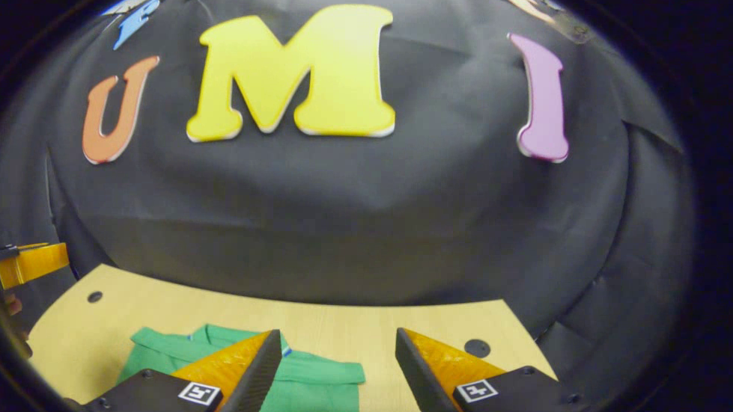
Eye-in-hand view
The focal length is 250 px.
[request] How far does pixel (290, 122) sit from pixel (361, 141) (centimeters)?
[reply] 11.3 centimeters.
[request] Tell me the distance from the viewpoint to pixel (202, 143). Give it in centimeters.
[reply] 33.1 centimeters.
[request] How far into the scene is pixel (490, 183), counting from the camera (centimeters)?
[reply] 37.5 centimeters.
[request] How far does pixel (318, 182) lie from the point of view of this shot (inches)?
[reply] 14.3 inches.
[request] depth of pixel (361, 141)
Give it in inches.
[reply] 13.8 inches.
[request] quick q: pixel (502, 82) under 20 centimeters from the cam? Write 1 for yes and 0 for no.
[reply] 0
